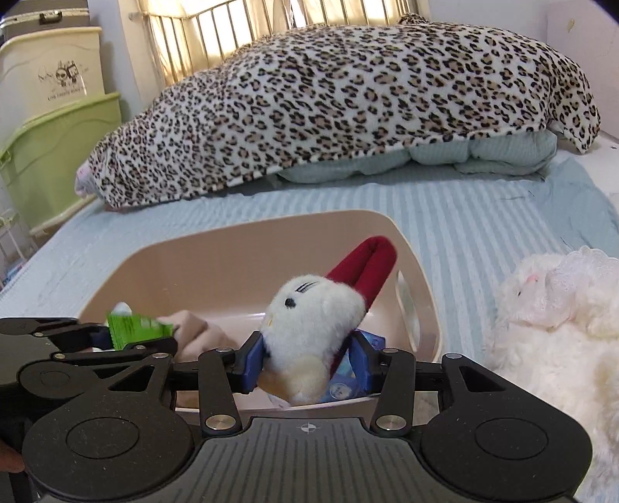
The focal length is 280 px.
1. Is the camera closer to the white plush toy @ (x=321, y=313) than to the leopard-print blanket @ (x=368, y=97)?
Yes.
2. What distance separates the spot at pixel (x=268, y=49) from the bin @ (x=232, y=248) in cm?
54.5 cm.
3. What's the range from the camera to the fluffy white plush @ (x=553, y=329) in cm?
14.7 cm.
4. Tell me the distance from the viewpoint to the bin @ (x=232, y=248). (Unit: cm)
30.1 cm.
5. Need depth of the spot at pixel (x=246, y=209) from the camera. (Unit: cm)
57.1 cm.
